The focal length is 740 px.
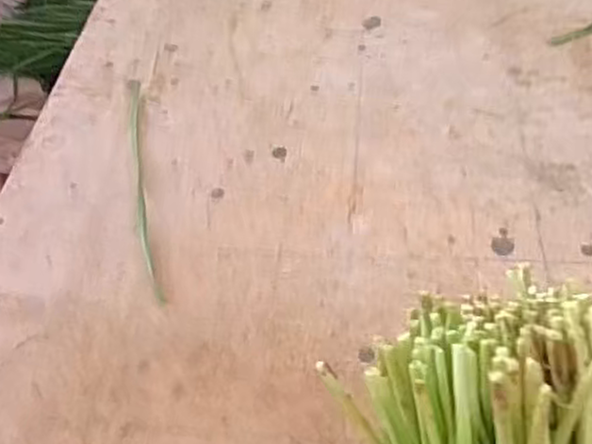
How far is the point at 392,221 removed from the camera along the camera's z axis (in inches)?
23.41

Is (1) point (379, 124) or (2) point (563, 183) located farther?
(1) point (379, 124)

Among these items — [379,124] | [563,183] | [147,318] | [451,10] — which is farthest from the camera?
[451,10]

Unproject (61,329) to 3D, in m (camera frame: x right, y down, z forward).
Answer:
(-0.172, 0.079, 0.543)

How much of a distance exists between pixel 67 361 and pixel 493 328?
33.6cm

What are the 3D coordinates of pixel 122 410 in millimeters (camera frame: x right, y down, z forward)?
(-117, 126, 498)

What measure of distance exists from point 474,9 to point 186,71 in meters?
0.312

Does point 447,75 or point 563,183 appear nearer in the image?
point 563,183

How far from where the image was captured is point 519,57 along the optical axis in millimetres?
724

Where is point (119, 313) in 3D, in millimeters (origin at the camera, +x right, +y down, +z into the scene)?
(-131, 68, 548)

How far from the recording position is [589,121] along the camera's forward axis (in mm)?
659

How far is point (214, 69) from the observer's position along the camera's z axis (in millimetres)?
742

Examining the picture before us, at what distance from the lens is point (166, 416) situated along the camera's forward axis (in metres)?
0.494

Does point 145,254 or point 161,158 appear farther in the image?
point 161,158

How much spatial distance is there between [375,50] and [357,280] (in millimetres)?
291

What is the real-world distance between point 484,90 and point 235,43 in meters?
0.261

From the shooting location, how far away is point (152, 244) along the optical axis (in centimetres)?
59.1

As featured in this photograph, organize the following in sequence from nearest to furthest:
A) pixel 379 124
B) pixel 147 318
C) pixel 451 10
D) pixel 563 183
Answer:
1. pixel 147 318
2. pixel 563 183
3. pixel 379 124
4. pixel 451 10

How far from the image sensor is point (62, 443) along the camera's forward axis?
482 mm

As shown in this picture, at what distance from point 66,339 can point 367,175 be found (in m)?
0.276

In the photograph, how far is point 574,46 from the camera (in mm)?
728

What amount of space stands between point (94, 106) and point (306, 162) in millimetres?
221

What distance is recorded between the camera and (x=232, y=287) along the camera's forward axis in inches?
22.04
